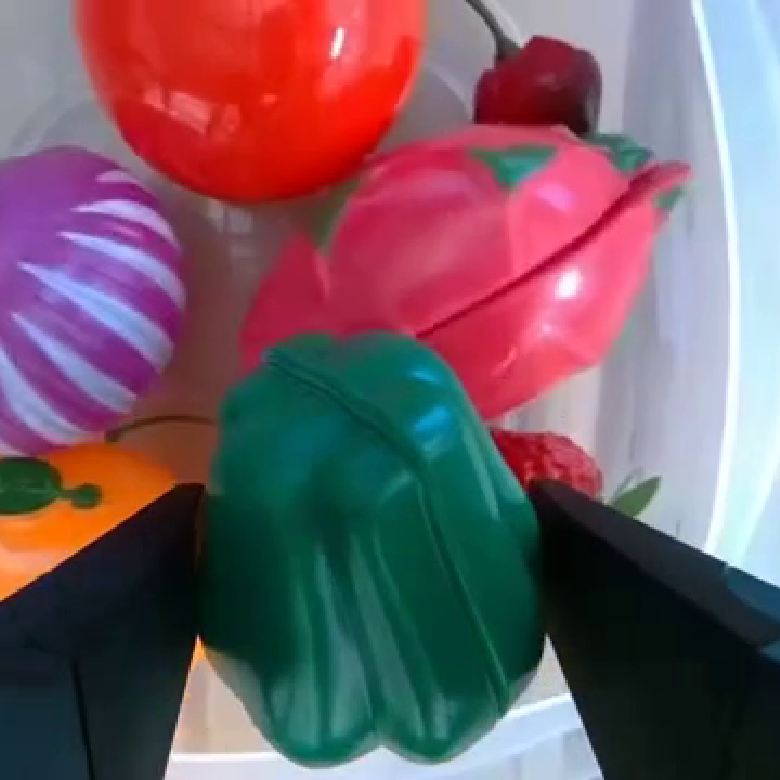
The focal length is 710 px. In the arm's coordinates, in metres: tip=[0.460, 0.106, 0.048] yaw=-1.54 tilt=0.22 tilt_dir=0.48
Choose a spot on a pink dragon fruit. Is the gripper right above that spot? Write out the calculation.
Pink dragon fruit: at (469, 261)
Going straight down, the gripper lands at: (376, 512)
Offset right in the picture ≈ 0.013 m
Offset up in the picture ≈ 0.039 m
Picture right, in the arm's axes = (cos(yaw), sin(yaw)) = (cos(-1.54), sin(-1.54)) = (0.031, -1.000)
Picture up, in the arm's axes = (-sin(yaw), cos(yaw)) = (1.000, 0.031)
Move = offset right · picture right + offset up · picture up = 0.013 · (0.031, -1.000) + 0.039 · (1.000, 0.031) = (0.039, -0.012) m
New position = tip + move = (0.460, 0.106) + (0.039, -0.012) = (0.499, 0.094) m
Distance to move = √(0.039² + (-0.012)²) = 0.041 m
Lined up (within 0.02 m)? 0.041 ≥ 0.02, so no
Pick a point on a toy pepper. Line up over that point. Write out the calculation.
Toy pepper: at (360, 544)
Going straight down, the gripper lands at: (376, 512)
Offset right in the picture ≈ -0.002 m
Offset up in the picture ≈ 0.006 m (measured parallel to the ground, though from here the point appears below the landing spot)
Picture right, in the arm's axes = (cos(yaw), sin(yaw)) = (cos(-1.54), sin(-1.54)) = (0.031, -1.000)
Picture up, in the arm's axes = (-sin(yaw), cos(yaw)) = (1.000, 0.031)
Move = offset right · picture right + offset up · picture up = -0.002 · (0.031, -1.000) + 0.006 · (1.000, 0.031) = (0.006, 0.002) m
New position = tip + move = (0.460, 0.106) + (0.006, 0.002) = (0.466, 0.108) m
Distance to move = √(0.006² + 0.002²) = 0.006 m
Lined up before moving (within 0.02 m)? 0.006 < 0.02, so yes
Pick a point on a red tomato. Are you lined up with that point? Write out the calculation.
Red tomato: at (248, 89)
Going straight down, the gripper lands at: (376, 512)
Offset right in the picture ≈ -0.020 m
Offset up in the picture ≈ 0.063 m
Picture right, in the arm's axes = (cos(yaw), sin(yaw)) = (cos(-1.54), sin(-1.54)) = (0.031, -1.000)
Picture up, in the arm's axes = (-sin(yaw), cos(yaw)) = (1.000, 0.031)
Move = offset right · picture right + offset up · picture up = -0.020 · (0.031, -1.000) + 0.063 · (1.000, 0.031) = (0.062, 0.022) m
New position = tip + move = (0.460, 0.106) + (0.062, 0.022) = (0.522, 0.128) m
Distance to move = √(0.062² + 0.022²) = 0.066 m
Lined up (within 0.02 m)? 0.066 ≥ 0.02, so no
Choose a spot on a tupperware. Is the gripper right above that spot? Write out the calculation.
Tupperware: at (750, 261)
Going straight down, the gripper lands at: (376, 512)
Offset right in the picture ≈ 0.077 m
Offset up in the picture ≈ 0.041 m
Picture right, in the arm's axes = (cos(yaw), sin(yaw)) = (cos(-1.54), sin(-1.54)) = (0.031, -1.000)
Picture up, in the arm's axes = (-sin(yaw), cos(yaw)) = (1.000, 0.031)
Move = offset right · picture right + offset up · picture up = 0.077 · (0.031, -1.000) + 0.041 · (1.000, 0.031) = (0.043, -0.076) m
New position = tip + move = (0.460, 0.106) + (0.043, -0.076) = (0.503, 0.030) m
Distance to move = √(0.043² + (-0.076)²) = 0.087 m
Lined up (within 0.02 m)? 0.087 ≥ 0.02, so no
